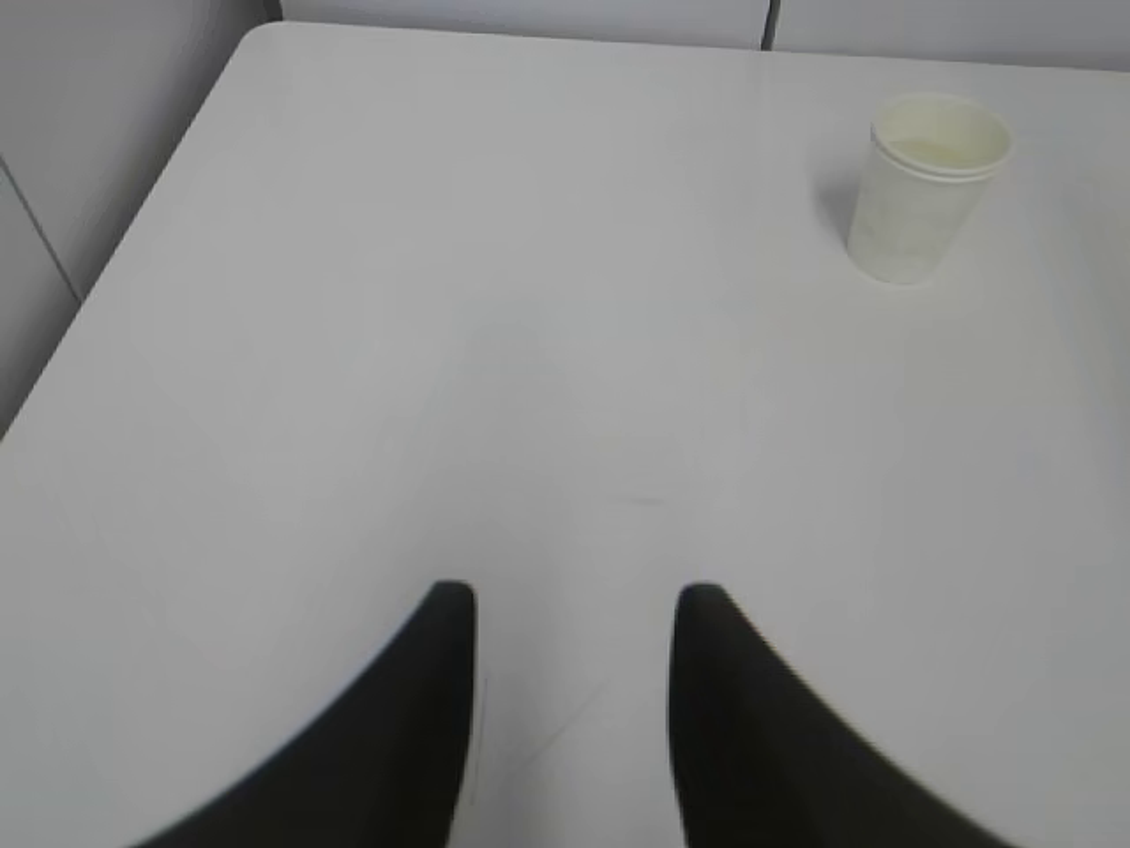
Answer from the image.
The cup has a width of 6cm.
Measured from the camera, the cup is 50cm away.
